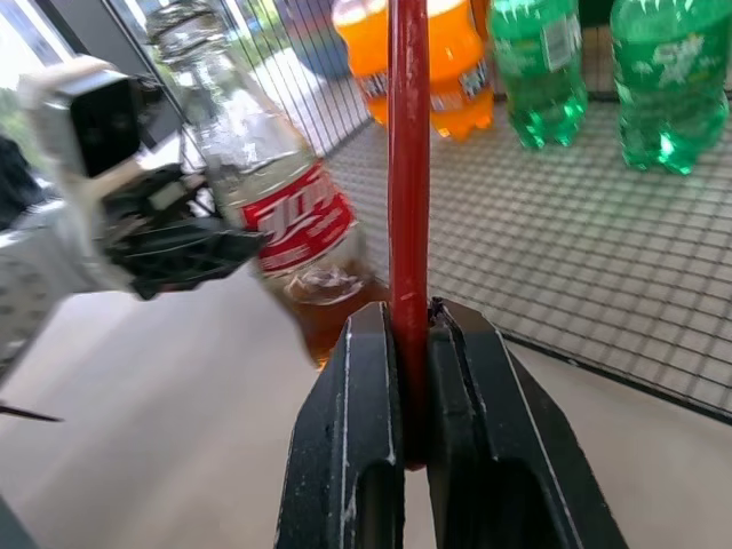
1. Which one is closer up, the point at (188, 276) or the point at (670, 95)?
The point at (188, 276) is nearer.
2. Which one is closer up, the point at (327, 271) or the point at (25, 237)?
The point at (327, 271) is nearer.
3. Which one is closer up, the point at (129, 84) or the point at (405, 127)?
The point at (405, 127) is nearer.
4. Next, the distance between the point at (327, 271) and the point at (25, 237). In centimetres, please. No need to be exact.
The distance is about 18 cm.
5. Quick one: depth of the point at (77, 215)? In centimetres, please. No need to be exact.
It's about 23 cm away.
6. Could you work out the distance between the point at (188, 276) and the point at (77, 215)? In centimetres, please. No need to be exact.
The distance is about 7 cm.
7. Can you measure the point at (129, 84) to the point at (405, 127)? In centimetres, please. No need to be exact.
Just about 20 cm.
